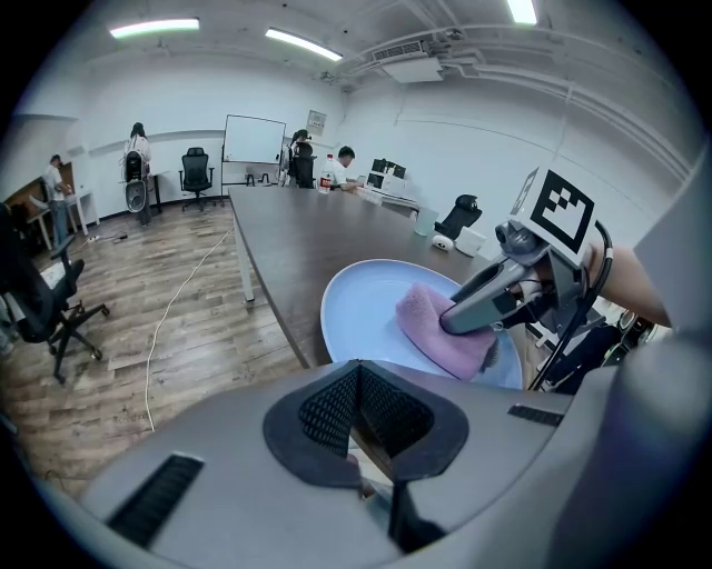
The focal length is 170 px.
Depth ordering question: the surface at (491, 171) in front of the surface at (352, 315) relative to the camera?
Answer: nope
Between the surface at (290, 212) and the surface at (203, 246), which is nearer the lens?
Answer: the surface at (290, 212)
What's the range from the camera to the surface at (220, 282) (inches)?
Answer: 46.8 inches
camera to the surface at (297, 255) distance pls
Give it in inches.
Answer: 11.4 inches
